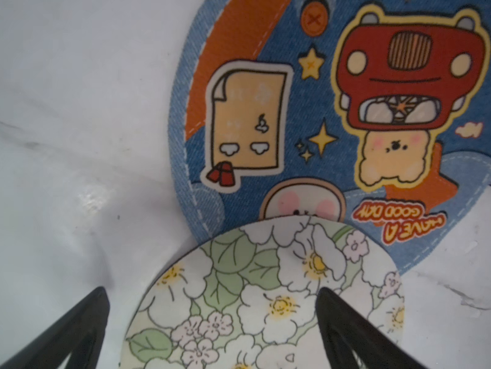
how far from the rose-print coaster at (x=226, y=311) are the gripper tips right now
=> 21 mm.
